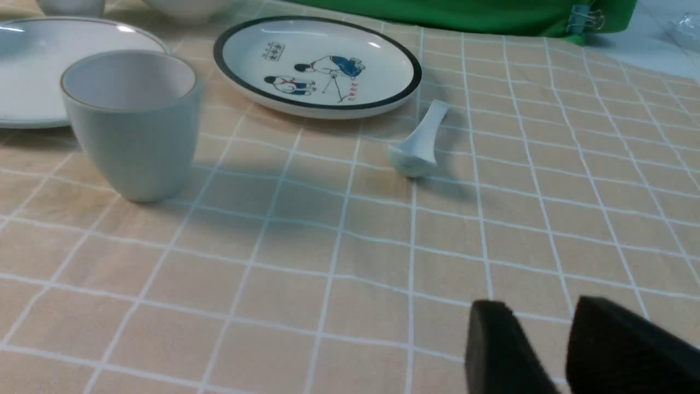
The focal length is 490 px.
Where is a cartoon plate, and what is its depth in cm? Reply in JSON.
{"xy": [317, 67], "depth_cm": 48.1}
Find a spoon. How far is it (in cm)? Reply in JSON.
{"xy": [412, 155], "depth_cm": 36.8}
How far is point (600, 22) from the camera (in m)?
0.618
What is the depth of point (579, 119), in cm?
49.1
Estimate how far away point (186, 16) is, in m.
0.497
